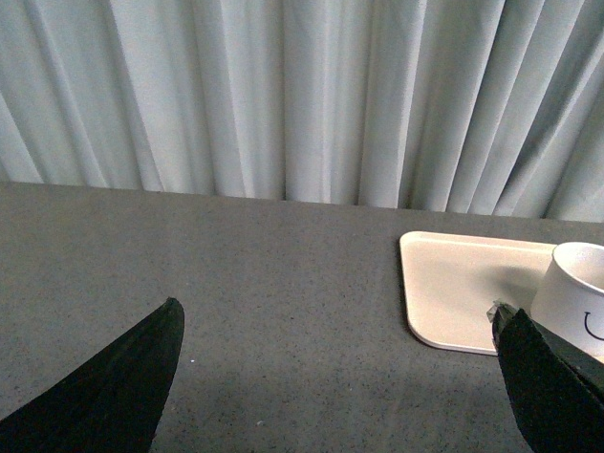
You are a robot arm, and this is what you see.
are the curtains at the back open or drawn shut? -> they're drawn shut across the back.
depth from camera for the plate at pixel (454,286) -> The camera is 49.5 centimetres from the plate at pixel (454,286).
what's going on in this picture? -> a gripper's two dark fingers reach over a dark grey surface with a pale flat tray and a white rounded container on the right, and light curtains behind.
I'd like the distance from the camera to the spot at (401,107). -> Roughly 58.4 centimetres.
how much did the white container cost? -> can't tell that from the photo.
